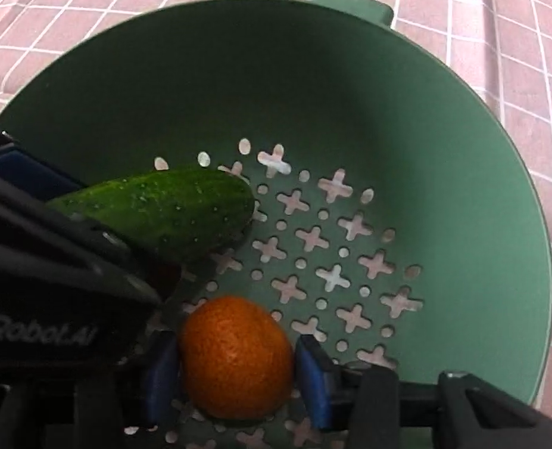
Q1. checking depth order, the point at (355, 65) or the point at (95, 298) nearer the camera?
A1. the point at (95, 298)

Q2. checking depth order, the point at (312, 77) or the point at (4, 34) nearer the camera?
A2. the point at (312, 77)

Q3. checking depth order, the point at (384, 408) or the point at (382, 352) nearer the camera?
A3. the point at (384, 408)

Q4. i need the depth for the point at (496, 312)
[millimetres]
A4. 132 mm

